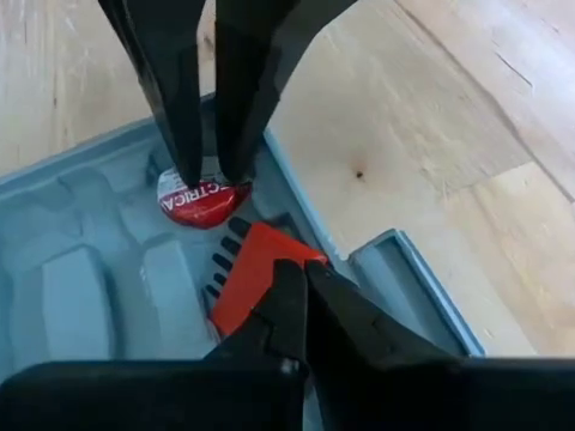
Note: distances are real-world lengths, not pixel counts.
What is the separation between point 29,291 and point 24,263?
13 millimetres

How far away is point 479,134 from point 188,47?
122 millimetres

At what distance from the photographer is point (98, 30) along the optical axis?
0.689 ft

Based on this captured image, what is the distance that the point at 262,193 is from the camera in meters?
0.142

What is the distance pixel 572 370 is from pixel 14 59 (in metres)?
0.265

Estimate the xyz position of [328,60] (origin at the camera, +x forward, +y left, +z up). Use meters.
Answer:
(0.187, -0.020, 0.074)

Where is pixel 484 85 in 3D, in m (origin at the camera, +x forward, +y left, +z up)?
(0.173, -0.086, 0.057)

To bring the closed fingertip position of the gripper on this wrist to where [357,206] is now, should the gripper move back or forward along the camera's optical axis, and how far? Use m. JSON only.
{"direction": "forward", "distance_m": 0.043}

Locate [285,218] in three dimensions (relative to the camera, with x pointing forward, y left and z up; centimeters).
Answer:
(13.4, 0.1, -0.1)

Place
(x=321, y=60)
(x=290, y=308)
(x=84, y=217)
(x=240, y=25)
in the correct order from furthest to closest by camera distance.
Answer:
(x=321, y=60)
(x=84, y=217)
(x=240, y=25)
(x=290, y=308)

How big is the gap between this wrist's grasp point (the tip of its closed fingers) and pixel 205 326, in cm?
3.9

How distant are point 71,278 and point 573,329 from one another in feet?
0.551

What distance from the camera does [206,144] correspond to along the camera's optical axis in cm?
14.6

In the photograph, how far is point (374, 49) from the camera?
0.187 m

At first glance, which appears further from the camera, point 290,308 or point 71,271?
point 71,271

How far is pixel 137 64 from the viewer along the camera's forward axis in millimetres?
103

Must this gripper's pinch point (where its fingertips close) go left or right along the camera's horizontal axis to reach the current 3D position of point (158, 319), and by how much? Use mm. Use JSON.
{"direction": "left", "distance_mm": 49}

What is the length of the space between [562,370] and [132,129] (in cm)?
15.7

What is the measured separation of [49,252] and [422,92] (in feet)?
0.548

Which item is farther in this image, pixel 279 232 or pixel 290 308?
pixel 279 232

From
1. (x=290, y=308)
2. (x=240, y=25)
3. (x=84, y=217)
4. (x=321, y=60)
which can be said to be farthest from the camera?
(x=321, y=60)

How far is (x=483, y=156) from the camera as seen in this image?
0.518ft

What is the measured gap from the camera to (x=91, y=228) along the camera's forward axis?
146mm

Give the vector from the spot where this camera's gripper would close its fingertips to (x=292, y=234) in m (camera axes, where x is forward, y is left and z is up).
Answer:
(0.019, 0.004, 0.012)

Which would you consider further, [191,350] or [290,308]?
[191,350]

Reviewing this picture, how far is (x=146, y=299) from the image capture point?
131mm

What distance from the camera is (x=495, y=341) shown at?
127 millimetres
